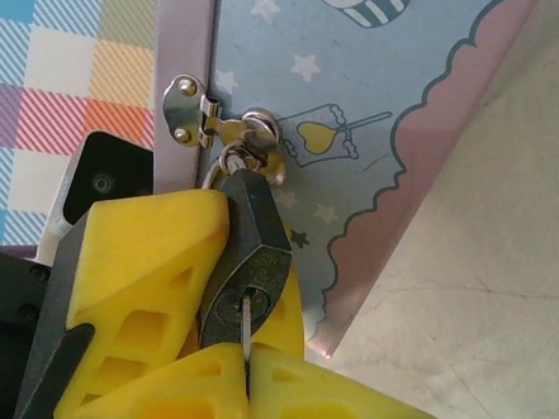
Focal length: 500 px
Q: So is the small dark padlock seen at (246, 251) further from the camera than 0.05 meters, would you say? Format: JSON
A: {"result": true}
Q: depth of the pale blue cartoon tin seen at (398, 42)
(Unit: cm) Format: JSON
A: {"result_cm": 9.5}
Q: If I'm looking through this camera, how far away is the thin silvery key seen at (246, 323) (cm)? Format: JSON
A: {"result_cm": 9.8}
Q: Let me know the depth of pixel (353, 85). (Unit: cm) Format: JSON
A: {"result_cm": 10.6}
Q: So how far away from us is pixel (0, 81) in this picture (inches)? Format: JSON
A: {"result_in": 25.4}
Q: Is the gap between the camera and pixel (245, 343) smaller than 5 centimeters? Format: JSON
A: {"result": false}
